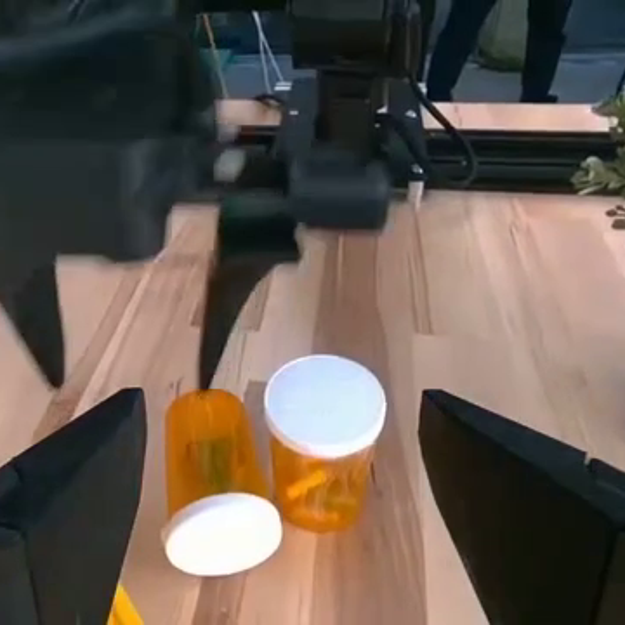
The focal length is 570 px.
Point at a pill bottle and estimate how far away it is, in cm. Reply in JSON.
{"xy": [325, 396], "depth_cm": 21.1}
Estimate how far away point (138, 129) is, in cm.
12.2
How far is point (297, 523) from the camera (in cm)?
23.7
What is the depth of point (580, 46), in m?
2.777
